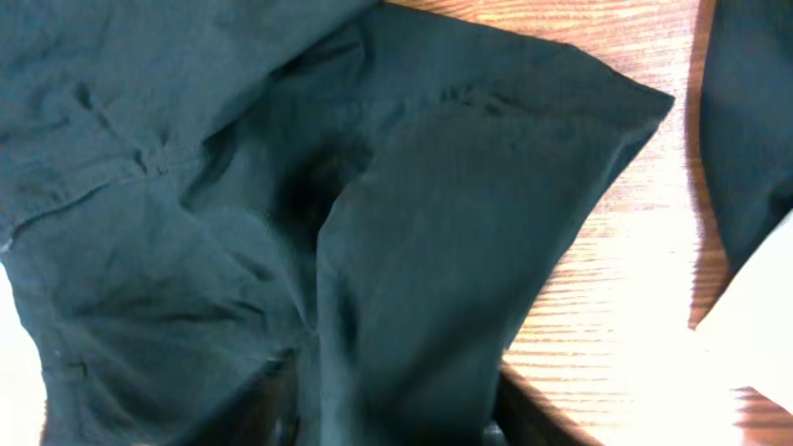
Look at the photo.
how far do the fingers have to go forward to get to the dark green garment @ <290, 187>
A rough figure will do.

15 centimetres

lateral/vertical alignment correction for the dark cloth @ <747, 86>
A rough figure will do.

right by 15 centimetres, up by 5 centimetres

Along the gripper's pointing direction, would the dark cloth @ <747, 86> lie beyond a 17 centimetres advance?

no

Could you work out how far sideways the hand needs to shift to line up with the dark green garment @ <290, 187>? A rough figure will do.

left by 6 centimetres

